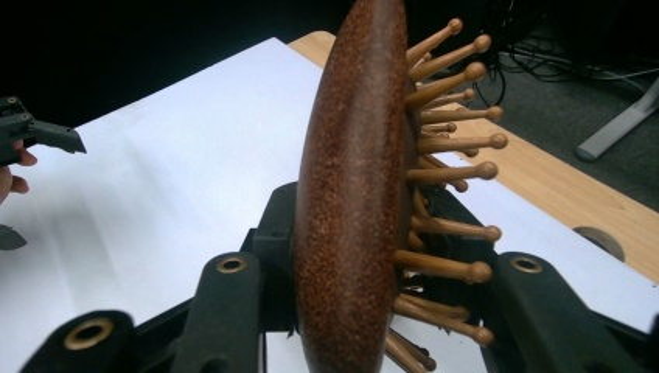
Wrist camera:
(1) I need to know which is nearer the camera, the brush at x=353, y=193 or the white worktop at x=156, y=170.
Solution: the brush
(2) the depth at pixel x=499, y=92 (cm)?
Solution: 145.6 centimeters
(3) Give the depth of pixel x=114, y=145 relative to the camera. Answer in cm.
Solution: 45.0 centimeters
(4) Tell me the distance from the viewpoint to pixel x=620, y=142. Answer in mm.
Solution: 1232 millimeters
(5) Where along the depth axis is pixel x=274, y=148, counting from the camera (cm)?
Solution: 42.2 centimeters
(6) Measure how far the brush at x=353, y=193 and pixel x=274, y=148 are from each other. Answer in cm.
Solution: 37.1 centimeters
